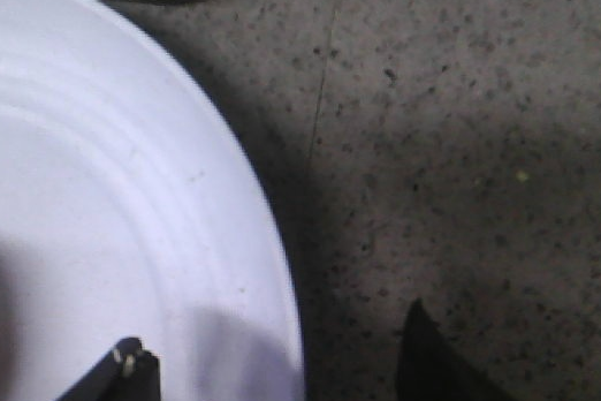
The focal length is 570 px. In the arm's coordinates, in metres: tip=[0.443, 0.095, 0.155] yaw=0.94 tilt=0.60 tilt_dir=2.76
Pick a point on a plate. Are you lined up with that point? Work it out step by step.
Plate: at (84, 209)
Going straight down, the gripper lands at: (280, 374)
Offset right in the picture ≈ -0.058 m
Offset up in the picture ≈ 0.044 m
Picture right, in the arm's axes = (cos(yaw), sin(yaw)) = (cos(0.94), sin(0.94)) = (0.590, 0.808)
Picture up, in the arm's axes = (-sin(yaw), cos(yaw)) = (-0.808, 0.590)
Move = offset right × picture right + offset up × picture up = -0.058 × (0.590, 0.808) + 0.044 × (-0.808, 0.590) = (-0.070, -0.021) m
Target = tip + move = (0.443, 0.095) + (-0.070, -0.021) = (0.373, 0.074) m
Length of the move = √((-0.070)² + (-0.021)²) = 0.073 m
Lined up (within 0.02 m)? 0.073 ≥ 0.02, so no
